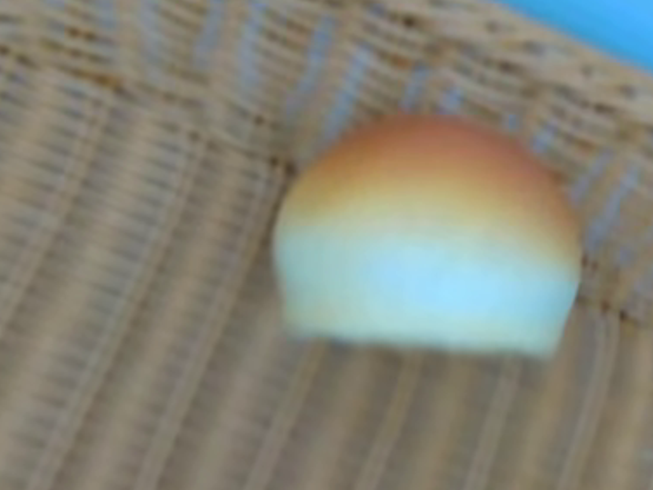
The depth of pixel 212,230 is 28.2 cm.
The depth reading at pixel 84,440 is 25.8 cm.
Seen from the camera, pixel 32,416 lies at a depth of 25.6 cm.
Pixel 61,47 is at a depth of 28.0 cm.
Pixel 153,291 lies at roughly 27.4 cm from the camera.
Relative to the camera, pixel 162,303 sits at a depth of 27.3 cm.
